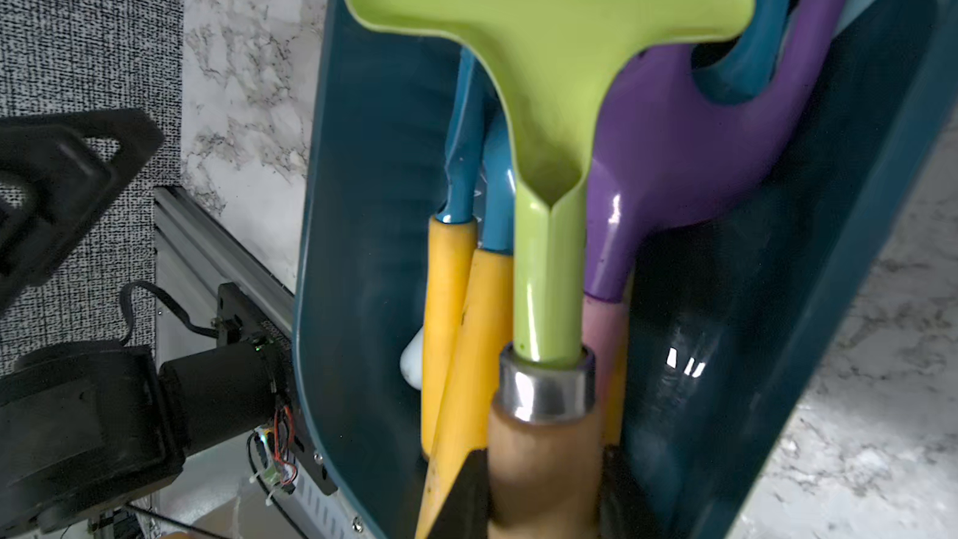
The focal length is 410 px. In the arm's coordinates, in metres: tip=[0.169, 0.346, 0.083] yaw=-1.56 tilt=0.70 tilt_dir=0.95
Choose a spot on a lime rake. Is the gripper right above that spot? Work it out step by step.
Lime rake: at (560, 14)
Spot straight below the gripper: (648, 377)
Error right in the picture ≈ 0.013 m, after correcting for the viewing angle (in raw pixels, the point is left of the landing spot)
Error up in the picture ≈ 0.088 m
Picture right, in the arm's axes = (cos(yaw), sin(yaw)) = (cos(-1.56), sin(-1.56)) = (0.011, -1.000)
Picture up, in the arm's axes = (-sin(yaw), cos(yaw)) = (1.000, 0.011)
Move = error right · picture right + error up · picture up = 0.013 · (0.011, -1.000) + 0.088 · (1.000, 0.011) = (0.088, -0.012) m
Target = tip + move = (0.169, 0.346) + (0.088, -0.012) = (0.257, 0.334) m
Distance to move = √(0.088² + (-0.012)²) = 0.089 m
Lined up (within 0.02 m)? 0.089 ≥ 0.02, so no
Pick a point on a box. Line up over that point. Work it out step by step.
Box: at (352, 267)
Spot straight below the gripper: (648, 377)
Error right in the picture ≈ -0.111 m
Error up in the picture ≈ 0.034 m
Picture right, in the arm's axes = (cos(yaw), sin(yaw)) = (cos(-1.56), sin(-1.56)) = (0.011, -1.000)
Picture up, in the arm's axes = (-sin(yaw), cos(yaw)) = (1.000, 0.011)
Move = error right · picture right + error up · picture up = -0.111 · (0.011, -1.000) + 0.034 · (1.000, 0.011) = (0.033, 0.111) m
Target = tip + move = (0.169, 0.346) + (0.033, 0.111) = (0.202, 0.457) m
Distance to move = √(0.033² + 0.111²) = 0.116 m
Lined up already (within 0.02 m)? 0.116 ≥ 0.02, so no
